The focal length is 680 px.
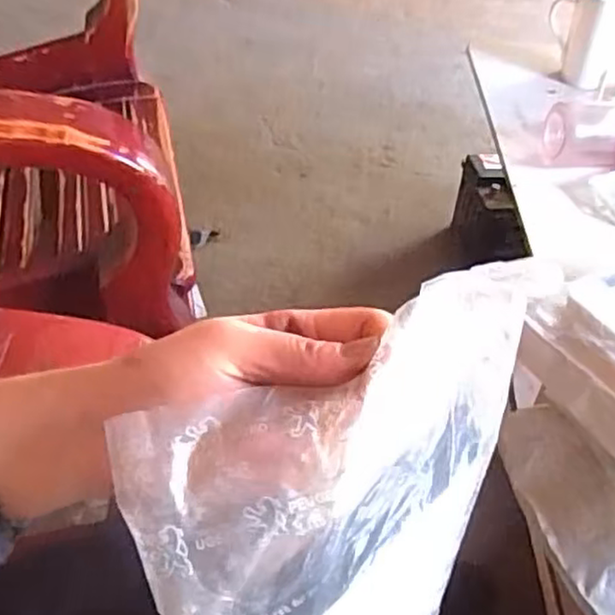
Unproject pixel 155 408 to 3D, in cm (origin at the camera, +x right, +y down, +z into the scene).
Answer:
(-5.6, 3.9, 26.0)

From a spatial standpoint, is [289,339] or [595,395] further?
[595,395]

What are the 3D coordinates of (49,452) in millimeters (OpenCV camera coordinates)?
(-106, 61, 290)

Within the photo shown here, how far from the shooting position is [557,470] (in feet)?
1.75

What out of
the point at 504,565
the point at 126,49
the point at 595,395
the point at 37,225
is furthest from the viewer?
the point at 126,49

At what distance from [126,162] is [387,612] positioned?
48.7 centimetres

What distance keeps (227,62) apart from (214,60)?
41 millimetres

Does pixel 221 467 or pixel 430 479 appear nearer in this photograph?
pixel 221 467

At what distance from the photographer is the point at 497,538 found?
889 mm

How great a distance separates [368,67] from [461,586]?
5.564 ft

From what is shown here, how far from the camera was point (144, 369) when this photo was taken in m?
0.27

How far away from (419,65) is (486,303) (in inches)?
80.44

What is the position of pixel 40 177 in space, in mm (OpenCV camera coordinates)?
(-373, -179, 1032)

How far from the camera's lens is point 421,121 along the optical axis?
79.36 inches

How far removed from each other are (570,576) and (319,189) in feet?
4.61

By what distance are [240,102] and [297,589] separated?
1965mm

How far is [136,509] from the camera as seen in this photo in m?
0.26

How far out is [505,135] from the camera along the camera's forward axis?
3.057 ft

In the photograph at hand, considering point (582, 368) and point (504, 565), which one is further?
point (504, 565)

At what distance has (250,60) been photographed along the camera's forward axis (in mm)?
2187

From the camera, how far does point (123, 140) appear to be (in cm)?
72.6

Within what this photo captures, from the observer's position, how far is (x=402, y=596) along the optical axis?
423 mm

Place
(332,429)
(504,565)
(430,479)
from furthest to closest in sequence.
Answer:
1. (504,565)
2. (430,479)
3. (332,429)
